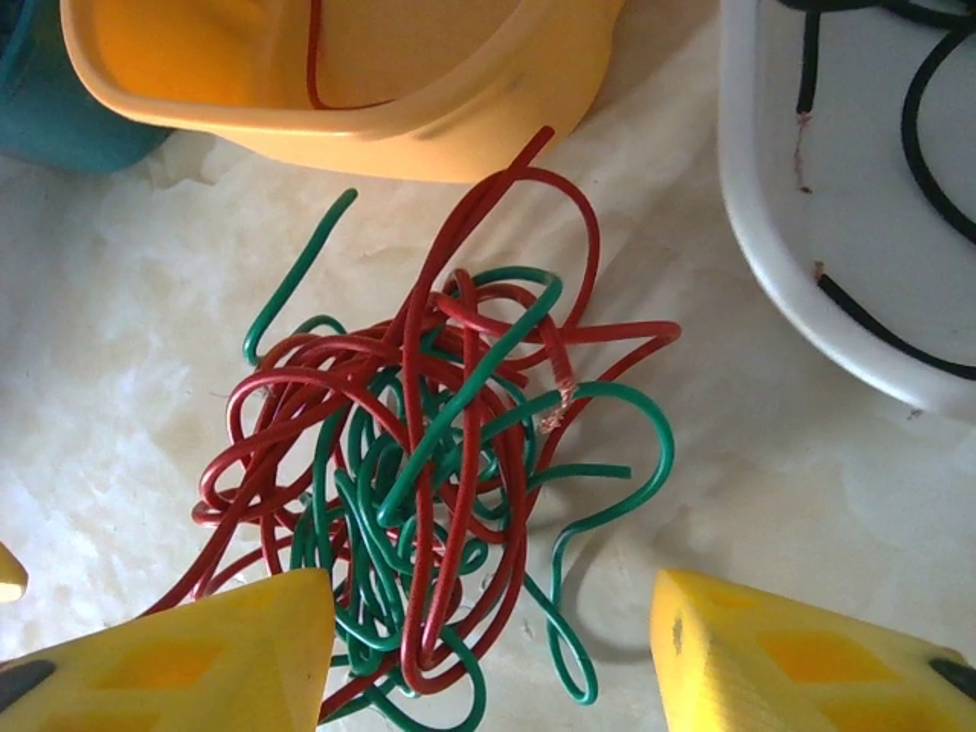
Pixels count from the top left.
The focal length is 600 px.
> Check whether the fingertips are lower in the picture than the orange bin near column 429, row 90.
Yes
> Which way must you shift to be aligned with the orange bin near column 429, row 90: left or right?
Left
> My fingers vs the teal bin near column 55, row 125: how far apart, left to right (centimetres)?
Left 15.9cm
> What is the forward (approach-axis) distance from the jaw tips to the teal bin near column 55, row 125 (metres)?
Approximately 0.168m
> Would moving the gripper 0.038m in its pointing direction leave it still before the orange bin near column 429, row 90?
Yes
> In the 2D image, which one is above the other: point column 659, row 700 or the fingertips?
The fingertips
